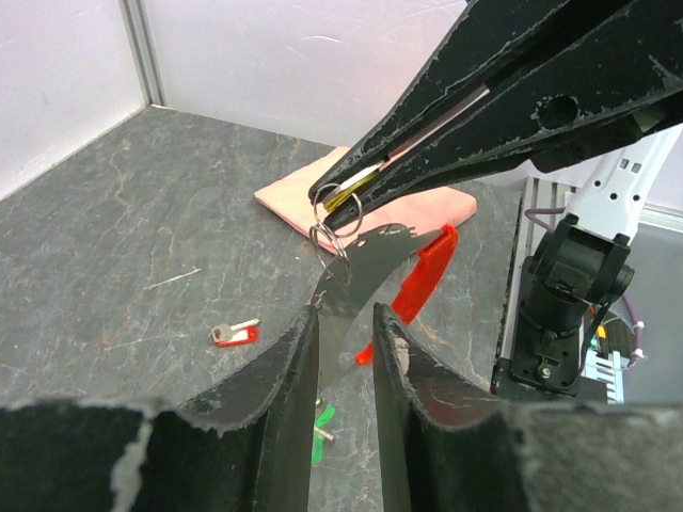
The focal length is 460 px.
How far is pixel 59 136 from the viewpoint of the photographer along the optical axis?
0.754 m

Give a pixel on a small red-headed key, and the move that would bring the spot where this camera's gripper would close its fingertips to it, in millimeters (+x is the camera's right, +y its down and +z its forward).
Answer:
(235,334), offset (-118, 67, 361)

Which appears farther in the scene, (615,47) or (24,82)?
(24,82)

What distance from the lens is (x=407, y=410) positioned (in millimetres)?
73

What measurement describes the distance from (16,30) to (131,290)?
0.424 meters

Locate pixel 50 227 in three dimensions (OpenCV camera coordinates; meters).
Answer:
(-0.393, -0.038, 0.627)

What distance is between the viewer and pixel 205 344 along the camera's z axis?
50.2 centimetres

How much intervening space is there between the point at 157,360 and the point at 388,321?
425 mm

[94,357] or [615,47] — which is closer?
[615,47]

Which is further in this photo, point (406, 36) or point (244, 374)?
point (406, 36)

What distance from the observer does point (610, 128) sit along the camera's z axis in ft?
0.430

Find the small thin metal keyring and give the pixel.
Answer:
(340,217)

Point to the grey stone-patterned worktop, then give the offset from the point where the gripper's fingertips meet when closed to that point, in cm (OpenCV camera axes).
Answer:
[83,267], offset (-32.2, -0.5, 42.8)

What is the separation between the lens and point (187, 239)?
619 mm

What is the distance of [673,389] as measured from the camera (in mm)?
480

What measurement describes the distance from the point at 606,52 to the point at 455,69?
0.116 ft

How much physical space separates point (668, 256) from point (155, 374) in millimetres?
684

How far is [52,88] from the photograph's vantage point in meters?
0.722

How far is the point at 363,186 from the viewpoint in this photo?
144 mm

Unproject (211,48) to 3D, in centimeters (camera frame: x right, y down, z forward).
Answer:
(-22.9, -36.6, 81.4)
